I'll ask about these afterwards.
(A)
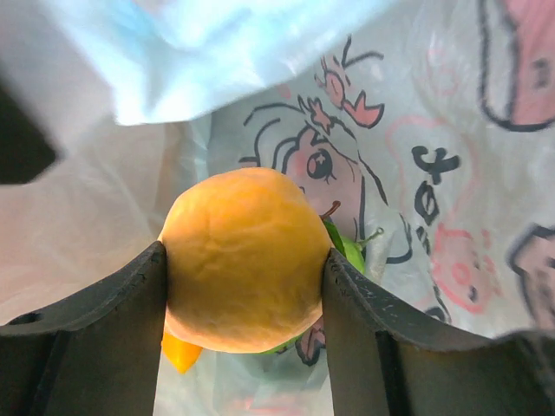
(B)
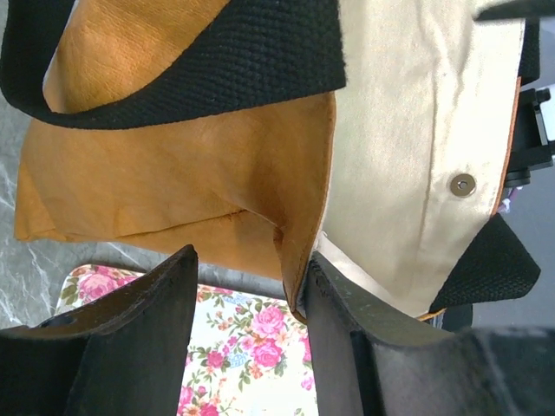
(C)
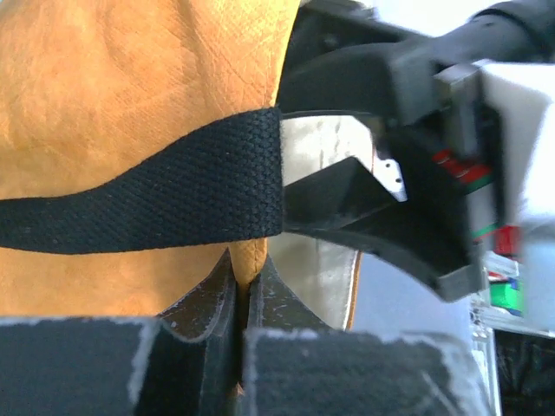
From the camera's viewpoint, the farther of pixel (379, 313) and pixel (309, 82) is pixel (379, 313).
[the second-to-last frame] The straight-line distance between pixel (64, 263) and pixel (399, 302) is 31.4 cm.
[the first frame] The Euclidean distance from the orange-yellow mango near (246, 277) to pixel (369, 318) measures 4.7 cm.
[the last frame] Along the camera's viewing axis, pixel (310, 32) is 15.4 cm out.
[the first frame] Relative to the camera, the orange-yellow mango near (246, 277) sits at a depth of 12.3 cm.
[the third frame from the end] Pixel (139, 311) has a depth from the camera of 10.6 cm.
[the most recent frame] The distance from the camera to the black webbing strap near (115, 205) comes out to 13.1 cm.
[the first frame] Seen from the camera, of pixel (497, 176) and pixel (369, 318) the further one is pixel (497, 176).
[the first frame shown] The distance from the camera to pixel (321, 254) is 13.2 cm.
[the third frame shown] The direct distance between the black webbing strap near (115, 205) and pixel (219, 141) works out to 4.8 cm.
